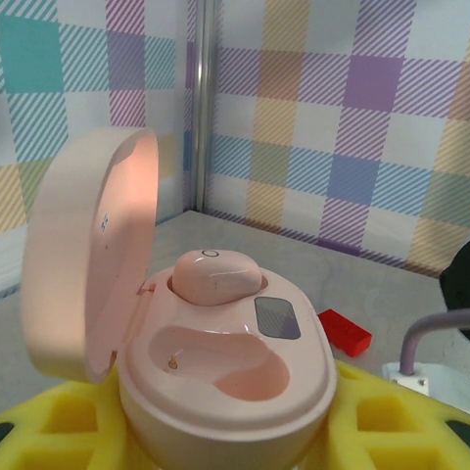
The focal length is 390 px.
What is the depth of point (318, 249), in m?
0.724
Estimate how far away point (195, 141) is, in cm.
85.7
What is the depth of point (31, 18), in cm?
48.1
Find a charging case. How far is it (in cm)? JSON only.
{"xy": [248, 403], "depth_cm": 5.6}
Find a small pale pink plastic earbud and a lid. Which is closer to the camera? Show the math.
Small pale pink plastic earbud: at (209, 278), depth ≈ 8.3 cm
Lid: at (89, 239), depth ≈ 5.2 cm
Compare the depths: 5.2 < 8.3
Answer: lid
